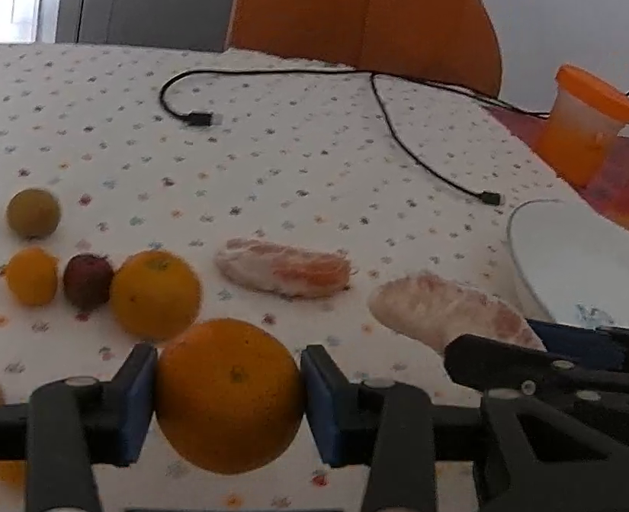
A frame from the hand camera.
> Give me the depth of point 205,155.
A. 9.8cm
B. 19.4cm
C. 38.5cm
C.
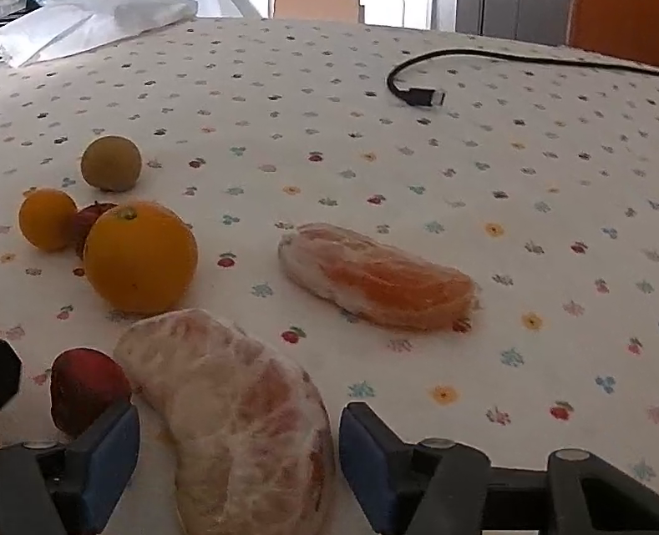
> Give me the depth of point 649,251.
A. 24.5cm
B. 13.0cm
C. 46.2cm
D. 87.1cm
A.
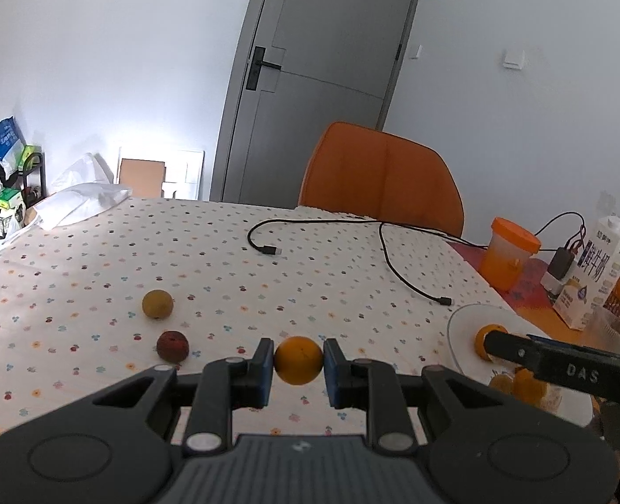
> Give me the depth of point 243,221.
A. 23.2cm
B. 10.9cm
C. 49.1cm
C.
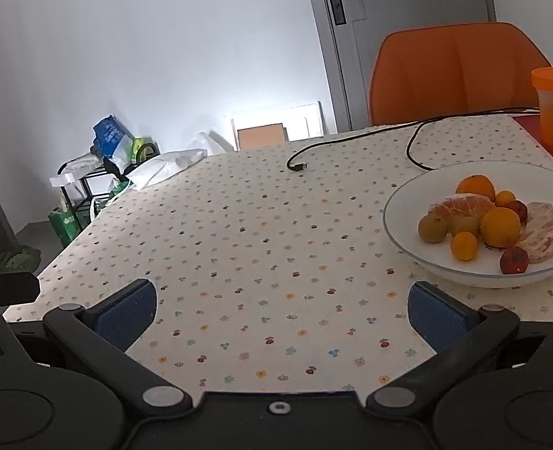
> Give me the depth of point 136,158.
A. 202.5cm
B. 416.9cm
A.
